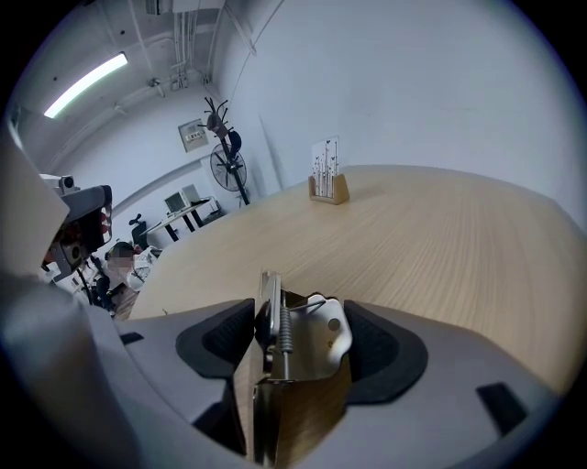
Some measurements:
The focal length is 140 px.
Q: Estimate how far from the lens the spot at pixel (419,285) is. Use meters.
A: The depth is 0.097 meters.
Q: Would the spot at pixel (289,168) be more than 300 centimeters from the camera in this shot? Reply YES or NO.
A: NO
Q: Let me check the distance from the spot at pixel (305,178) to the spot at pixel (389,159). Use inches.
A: About 28.4 inches, straight-line.
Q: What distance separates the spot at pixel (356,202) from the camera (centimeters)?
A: Somewhere near 27.6 centimeters.
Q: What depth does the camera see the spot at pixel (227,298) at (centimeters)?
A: It's about 15.1 centimeters away.
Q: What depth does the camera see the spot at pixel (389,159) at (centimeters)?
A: About 53.8 centimeters from the camera.
